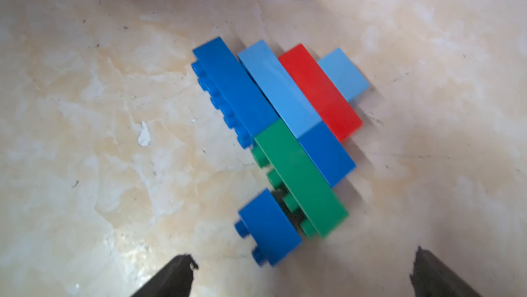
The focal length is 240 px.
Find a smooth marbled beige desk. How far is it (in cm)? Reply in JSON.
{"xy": [476, 33], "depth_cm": 21.3}
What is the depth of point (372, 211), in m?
0.16
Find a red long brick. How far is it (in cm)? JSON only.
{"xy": [320, 92], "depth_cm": 15.1}
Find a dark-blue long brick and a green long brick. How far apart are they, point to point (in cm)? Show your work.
Dark-blue long brick: at (232, 86), depth ~ 14.7 cm
Green long brick: at (300, 176), depth ~ 13.5 cm
Difference across the image ~ 6.4 cm
Depth difference = 14.7 - 13.5 = 1.2 cm
Straight-line distance = sqrt(difference across the image**2 + depth difference**2) = sqrt(6.4**2 + 1.2**2) = 6.5 cm
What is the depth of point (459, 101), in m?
0.19
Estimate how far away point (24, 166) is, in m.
0.15
